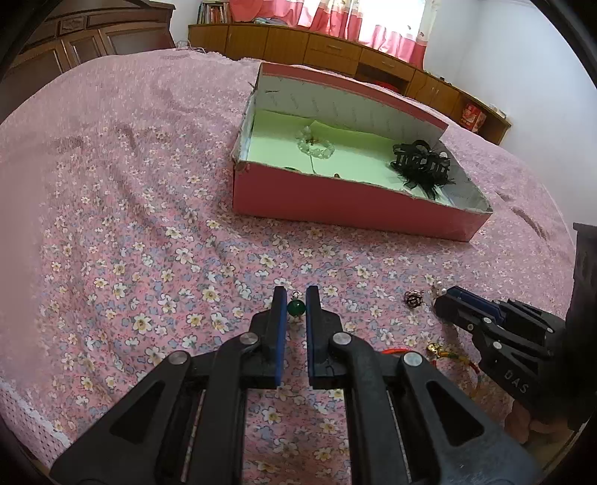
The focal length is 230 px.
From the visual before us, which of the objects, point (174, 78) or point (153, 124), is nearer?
point (153, 124)

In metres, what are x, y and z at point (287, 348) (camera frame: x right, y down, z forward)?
(-0.004, 0.062, 0.118)

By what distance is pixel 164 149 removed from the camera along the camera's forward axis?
202 mm

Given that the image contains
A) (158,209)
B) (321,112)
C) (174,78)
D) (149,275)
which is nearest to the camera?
(149,275)

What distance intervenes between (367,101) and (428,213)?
0.167m

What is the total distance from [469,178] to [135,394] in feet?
1.190

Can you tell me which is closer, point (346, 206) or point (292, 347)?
point (292, 347)

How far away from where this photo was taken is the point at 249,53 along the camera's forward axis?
156.8 cm

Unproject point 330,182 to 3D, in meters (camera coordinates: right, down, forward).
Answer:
(0.023, -0.036, 0.143)

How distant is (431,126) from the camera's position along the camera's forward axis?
25.7 centimetres

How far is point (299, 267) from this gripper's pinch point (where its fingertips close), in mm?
28

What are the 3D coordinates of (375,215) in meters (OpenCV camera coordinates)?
(0.063, -0.018, 0.172)

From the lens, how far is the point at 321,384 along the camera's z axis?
0.217ft

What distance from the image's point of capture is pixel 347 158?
25.7 cm

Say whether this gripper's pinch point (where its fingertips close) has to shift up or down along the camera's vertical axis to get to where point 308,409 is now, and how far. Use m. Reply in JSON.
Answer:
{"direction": "down", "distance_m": 0.056}

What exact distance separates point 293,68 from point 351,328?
25.9 cm

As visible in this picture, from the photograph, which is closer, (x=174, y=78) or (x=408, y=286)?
(x=408, y=286)

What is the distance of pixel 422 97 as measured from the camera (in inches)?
69.57

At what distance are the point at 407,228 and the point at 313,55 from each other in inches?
86.66

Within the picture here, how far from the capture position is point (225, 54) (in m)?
1.541

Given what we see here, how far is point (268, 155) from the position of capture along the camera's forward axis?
8.87 inches

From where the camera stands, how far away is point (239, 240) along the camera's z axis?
0.155m

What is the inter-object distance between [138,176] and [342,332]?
20.5 cm

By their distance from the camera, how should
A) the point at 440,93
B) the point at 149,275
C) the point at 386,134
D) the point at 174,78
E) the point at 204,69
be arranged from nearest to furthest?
the point at 149,275 < the point at 386,134 < the point at 174,78 < the point at 204,69 < the point at 440,93

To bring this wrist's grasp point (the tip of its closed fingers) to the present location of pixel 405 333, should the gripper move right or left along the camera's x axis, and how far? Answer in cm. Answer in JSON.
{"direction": "right", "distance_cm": 7.5}

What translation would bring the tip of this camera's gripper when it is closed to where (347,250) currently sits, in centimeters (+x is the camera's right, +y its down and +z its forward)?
(4.0, -2.6, 4.0)

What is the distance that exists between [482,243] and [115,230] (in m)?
0.378
